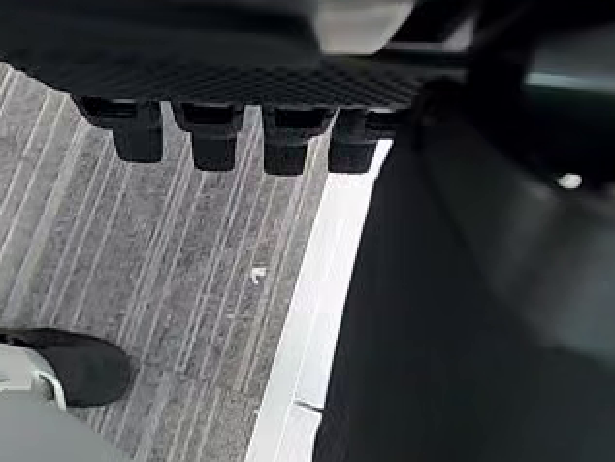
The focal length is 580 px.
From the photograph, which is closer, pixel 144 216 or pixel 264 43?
pixel 264 43

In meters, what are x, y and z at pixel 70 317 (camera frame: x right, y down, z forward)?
(-0.241, 0.088, 0.572)

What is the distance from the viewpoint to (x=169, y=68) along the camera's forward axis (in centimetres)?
6.7

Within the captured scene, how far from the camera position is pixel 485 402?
0.049 meters

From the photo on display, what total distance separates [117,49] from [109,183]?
57.1cm

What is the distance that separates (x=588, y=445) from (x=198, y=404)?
600 millimetres

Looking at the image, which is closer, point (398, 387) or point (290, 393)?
point (398, 387)

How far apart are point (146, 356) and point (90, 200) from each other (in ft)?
0.566

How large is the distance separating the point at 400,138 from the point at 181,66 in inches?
1.04

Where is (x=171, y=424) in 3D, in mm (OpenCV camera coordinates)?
(-142, 200, 596)

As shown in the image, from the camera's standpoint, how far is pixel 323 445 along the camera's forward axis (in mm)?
73

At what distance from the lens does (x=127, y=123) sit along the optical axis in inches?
4.78

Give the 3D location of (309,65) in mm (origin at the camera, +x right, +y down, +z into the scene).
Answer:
(0, -19, 64)

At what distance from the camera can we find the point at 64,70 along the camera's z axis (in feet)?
0.232

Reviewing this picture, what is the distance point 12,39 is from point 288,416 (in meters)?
0.522

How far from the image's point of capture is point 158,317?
1.964 feet

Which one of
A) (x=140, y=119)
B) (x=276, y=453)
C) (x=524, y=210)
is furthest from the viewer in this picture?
(x=276, y=453)

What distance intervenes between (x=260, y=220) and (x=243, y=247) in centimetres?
3.6

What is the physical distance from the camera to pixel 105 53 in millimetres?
60

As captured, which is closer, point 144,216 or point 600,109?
point 600,109

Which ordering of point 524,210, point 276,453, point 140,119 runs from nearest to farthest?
point 524,210, point 140,119, point 276,453

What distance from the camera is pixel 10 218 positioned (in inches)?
22.12

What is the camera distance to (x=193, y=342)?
608mm
